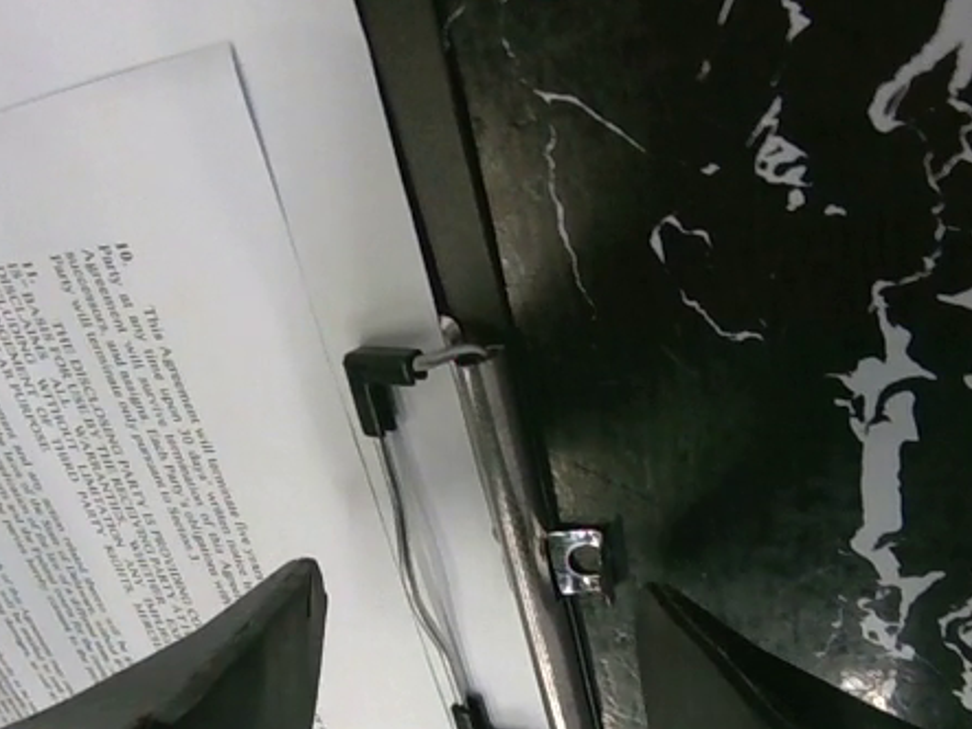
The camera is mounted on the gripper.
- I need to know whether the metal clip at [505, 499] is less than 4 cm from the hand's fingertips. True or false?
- true
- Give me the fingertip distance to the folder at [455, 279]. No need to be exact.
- approximately 5 cm
